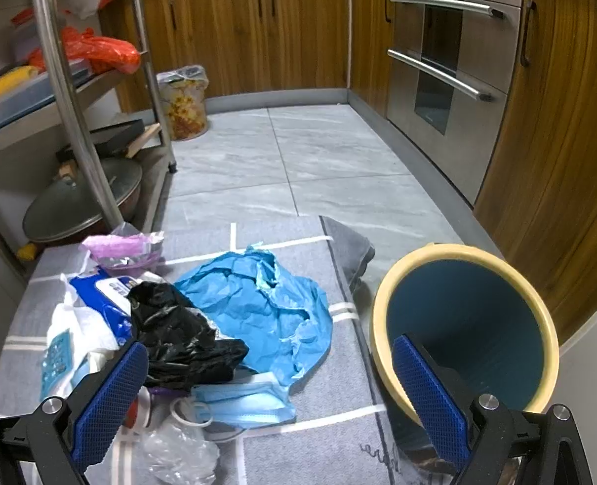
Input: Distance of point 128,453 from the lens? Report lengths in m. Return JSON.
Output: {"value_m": 0.212}
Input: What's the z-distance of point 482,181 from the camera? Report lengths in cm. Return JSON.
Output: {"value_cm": 64.4}
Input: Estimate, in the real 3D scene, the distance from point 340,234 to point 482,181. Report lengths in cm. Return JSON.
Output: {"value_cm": 43.8}
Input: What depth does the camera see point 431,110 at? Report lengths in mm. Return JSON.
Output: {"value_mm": 805}
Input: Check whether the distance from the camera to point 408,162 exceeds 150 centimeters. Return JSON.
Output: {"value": false}
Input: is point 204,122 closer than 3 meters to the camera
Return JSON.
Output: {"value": true}
